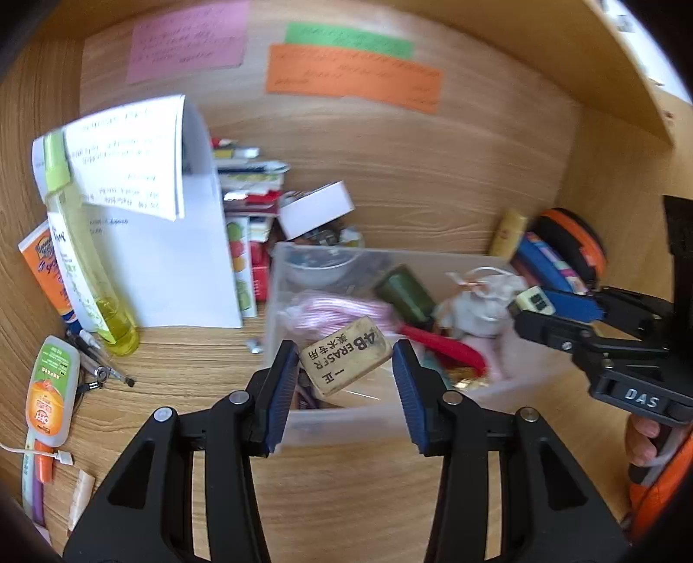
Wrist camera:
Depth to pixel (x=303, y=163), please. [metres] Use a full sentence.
Pixel (x=303, y=163) sits 0.296 meters from the camera.

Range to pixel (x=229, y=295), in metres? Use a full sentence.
In this image, the depth of pixel (x=229, y=295) is roughly 0.229 meters.

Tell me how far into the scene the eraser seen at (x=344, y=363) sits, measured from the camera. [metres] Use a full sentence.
The eraser seen at (x=344, y=363) has a depth from the camera of 0.116 meters.

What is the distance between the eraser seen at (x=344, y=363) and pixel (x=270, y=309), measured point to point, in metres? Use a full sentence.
The eraser seen at (x=344, y=363) and pixel (x=270, y=309) are 0.078 meters apart.

